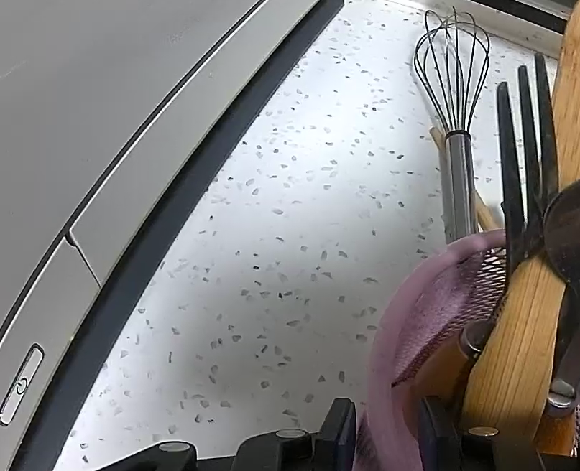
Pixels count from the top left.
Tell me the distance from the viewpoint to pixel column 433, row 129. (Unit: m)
About 0.279 m.

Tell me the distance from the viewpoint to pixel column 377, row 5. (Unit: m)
About 0.349 m.

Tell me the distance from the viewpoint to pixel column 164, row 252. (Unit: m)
About 0.234 m.

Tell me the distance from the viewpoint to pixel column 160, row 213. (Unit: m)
About 0.242 m.

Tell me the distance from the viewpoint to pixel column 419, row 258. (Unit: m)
About 0.236 m.

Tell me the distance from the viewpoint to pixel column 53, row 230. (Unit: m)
About 0.158 m.

